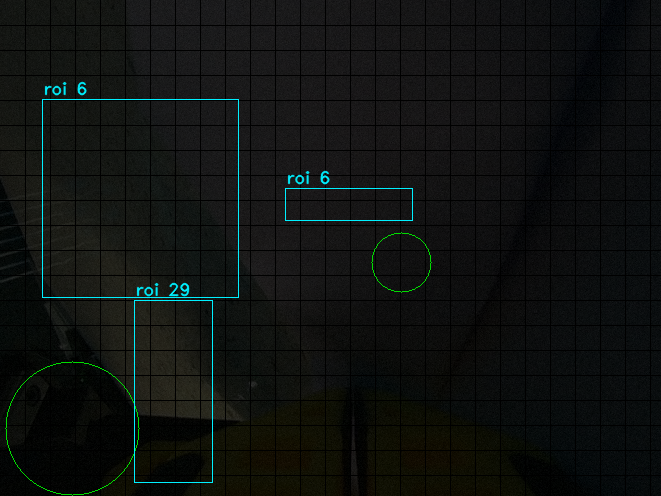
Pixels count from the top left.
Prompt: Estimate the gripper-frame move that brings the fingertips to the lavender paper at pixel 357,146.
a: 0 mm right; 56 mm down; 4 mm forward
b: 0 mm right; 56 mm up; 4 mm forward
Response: b

